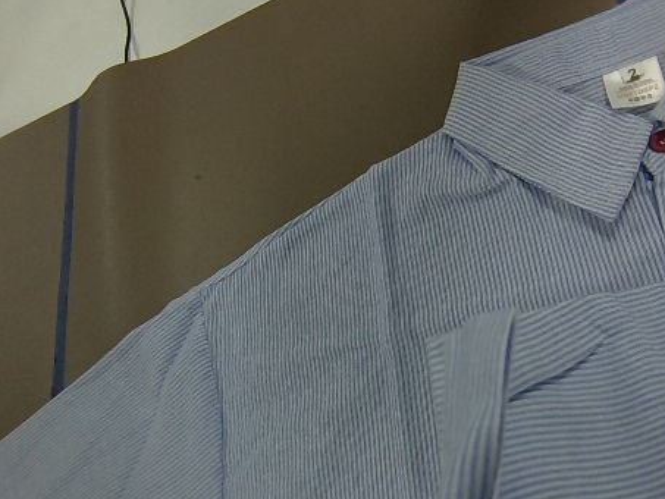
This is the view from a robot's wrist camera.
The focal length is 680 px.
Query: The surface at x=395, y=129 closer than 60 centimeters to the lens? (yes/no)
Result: Yes.
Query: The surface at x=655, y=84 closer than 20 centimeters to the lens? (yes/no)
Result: No.
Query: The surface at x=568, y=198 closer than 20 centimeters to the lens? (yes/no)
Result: No.
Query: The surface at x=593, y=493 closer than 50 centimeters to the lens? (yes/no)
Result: Yes.
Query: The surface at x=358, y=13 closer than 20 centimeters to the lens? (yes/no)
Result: No.
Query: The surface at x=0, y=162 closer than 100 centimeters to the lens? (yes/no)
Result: Yes.
